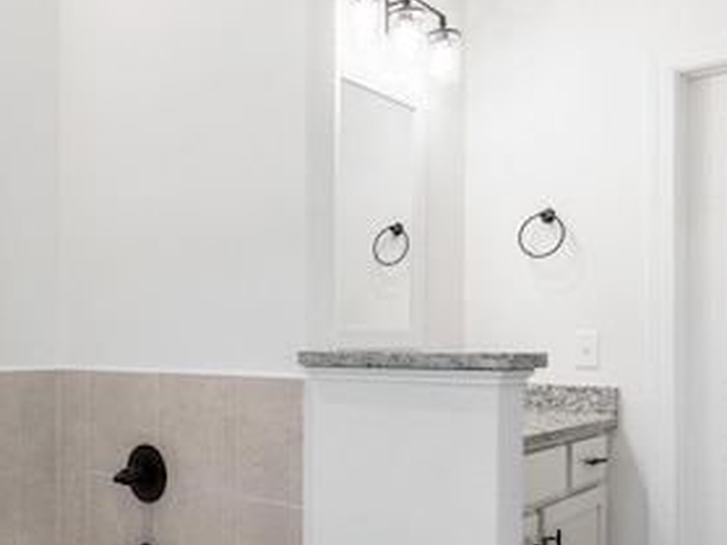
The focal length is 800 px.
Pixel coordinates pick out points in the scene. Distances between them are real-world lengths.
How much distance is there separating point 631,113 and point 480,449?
1.67 metres

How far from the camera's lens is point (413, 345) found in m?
2.81

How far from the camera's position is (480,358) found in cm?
156

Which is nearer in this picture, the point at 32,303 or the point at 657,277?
the point at 32,303

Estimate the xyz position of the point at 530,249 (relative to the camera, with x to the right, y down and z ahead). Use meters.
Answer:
(0.57, -0.07, 3.01)

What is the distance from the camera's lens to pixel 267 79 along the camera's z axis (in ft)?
6.18

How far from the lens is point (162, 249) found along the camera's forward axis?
2.03 m

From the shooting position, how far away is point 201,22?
2004 millimetres

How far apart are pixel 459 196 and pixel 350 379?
155 cm

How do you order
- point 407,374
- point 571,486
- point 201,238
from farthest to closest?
point 571,486 > point 201,238 > point 407,374

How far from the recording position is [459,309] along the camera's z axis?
122 inches

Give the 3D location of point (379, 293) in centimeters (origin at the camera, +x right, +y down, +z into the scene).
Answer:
(4, 7, 270)

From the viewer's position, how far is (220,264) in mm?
1929

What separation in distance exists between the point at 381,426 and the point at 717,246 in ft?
5.07

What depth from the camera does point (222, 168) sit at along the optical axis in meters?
1.94

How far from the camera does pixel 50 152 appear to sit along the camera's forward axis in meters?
2.24

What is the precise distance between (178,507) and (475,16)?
218 cm

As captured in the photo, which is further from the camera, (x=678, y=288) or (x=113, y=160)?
(x=678, y=288)

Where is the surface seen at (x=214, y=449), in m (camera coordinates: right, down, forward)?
(-0.36, 0.43, 1.90)

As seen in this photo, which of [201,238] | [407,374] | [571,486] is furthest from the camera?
[571,486]

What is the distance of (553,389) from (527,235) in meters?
0.55

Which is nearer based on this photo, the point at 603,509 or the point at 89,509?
the point at 89,509

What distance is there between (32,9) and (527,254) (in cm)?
184
